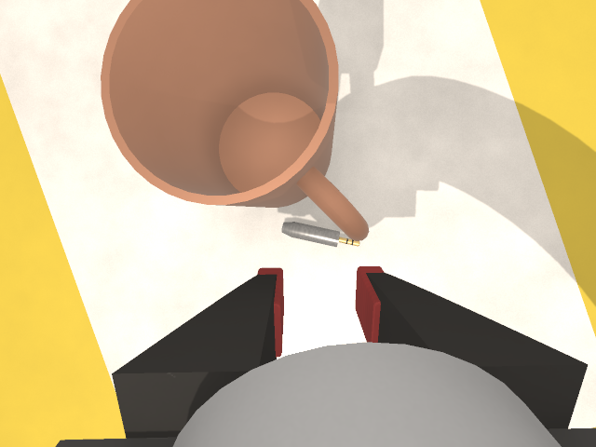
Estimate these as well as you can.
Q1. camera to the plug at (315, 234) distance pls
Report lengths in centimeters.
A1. 19.8 cm

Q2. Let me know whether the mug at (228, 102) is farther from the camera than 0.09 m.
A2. yes

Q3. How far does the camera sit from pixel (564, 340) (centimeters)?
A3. 19.7 cm

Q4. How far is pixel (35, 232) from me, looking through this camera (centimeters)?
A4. 22.7 cm

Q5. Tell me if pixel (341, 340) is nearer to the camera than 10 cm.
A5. no

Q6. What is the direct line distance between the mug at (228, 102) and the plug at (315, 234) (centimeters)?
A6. 9.8 cm

